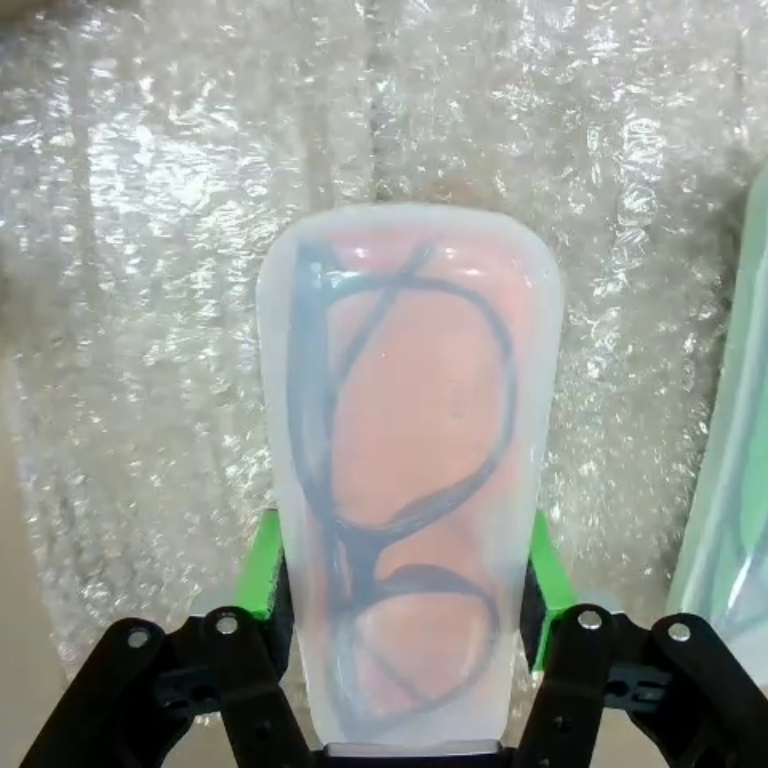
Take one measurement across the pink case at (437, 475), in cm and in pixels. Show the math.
Physical size ~ 5.8 cm
Endpoints: (276, 475), (540, 475)
Size in pixels = 540 - 276 = 264 px
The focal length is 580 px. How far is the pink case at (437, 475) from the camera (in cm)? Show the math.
Depth = focal length * physical size / size in pixels = 580 * 5.8 / 264 = 12.7 cm
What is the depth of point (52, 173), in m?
0.121
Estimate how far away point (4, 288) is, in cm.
13.4
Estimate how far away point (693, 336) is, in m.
0.139
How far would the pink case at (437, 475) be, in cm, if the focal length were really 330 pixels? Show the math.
Depth = focal length * physical size / size in pixels = 330 * 5.8 / 264 = 7.2 cm
